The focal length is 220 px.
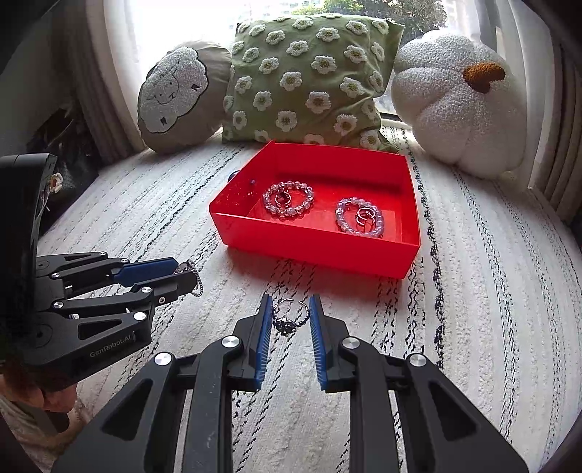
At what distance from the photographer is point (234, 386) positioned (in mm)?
65

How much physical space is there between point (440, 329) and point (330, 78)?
0.43m

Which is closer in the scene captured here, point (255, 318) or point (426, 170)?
point (255, 318)

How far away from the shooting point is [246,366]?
0.229 ft

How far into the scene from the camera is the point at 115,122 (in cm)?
53.4

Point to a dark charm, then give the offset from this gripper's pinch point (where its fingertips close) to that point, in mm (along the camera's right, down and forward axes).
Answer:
[286, 324], offset (-4, 34, 53)

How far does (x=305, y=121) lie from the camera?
37.7 centimetres

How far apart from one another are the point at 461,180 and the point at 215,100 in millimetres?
568

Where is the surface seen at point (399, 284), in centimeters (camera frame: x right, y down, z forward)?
(10.7, 4.1, 19.5)

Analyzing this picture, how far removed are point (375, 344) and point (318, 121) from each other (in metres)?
0.37

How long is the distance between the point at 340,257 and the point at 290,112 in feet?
1.06

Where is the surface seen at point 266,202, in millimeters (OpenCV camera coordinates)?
(-31, -52, 291)

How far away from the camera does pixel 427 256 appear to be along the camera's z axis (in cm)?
21.2

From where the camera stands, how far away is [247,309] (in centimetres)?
19.7

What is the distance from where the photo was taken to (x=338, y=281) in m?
0.21

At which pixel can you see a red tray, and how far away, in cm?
(313, 244), 19.6 cm

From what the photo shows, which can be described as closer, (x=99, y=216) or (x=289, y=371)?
(x=289, y=371)

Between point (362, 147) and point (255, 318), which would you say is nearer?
point (255, 318)

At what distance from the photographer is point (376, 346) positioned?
0.517 feet
